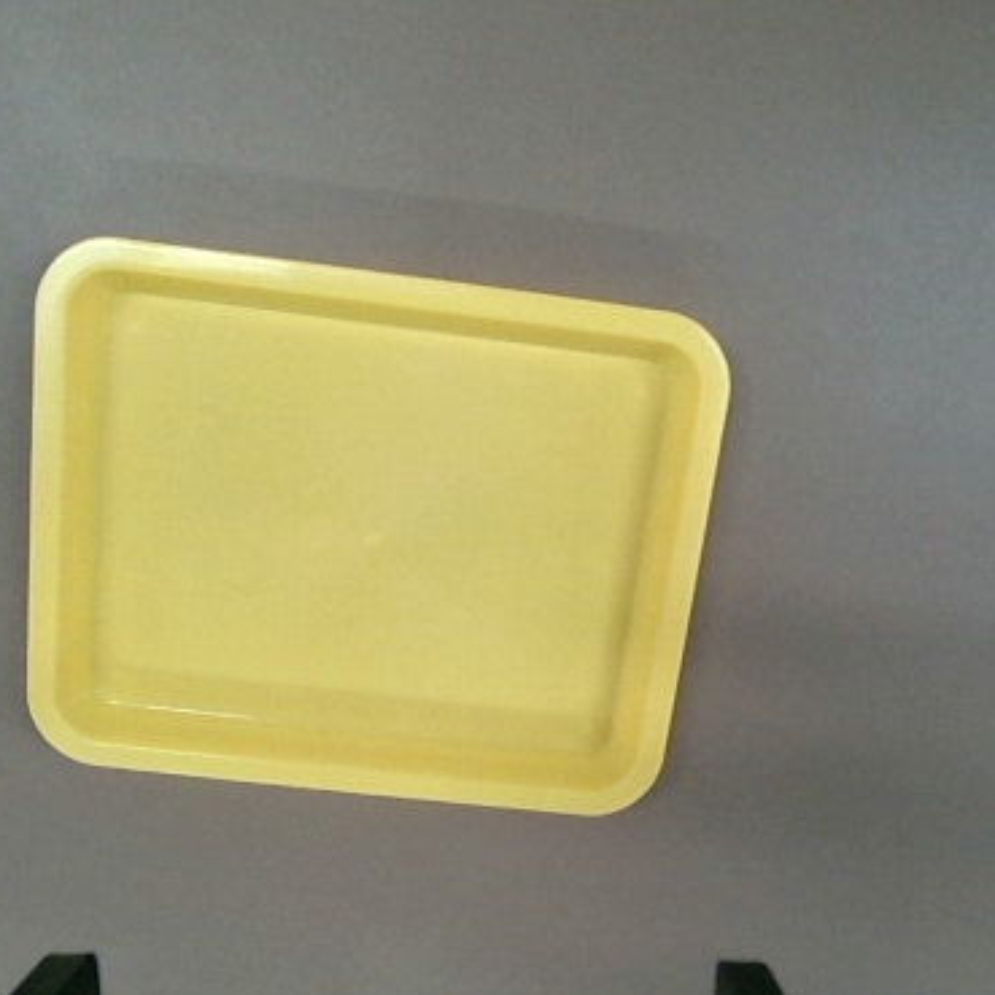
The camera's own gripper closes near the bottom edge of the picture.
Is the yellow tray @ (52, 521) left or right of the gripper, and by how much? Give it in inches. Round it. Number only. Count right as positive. -8
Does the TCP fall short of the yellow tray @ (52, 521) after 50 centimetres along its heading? No.
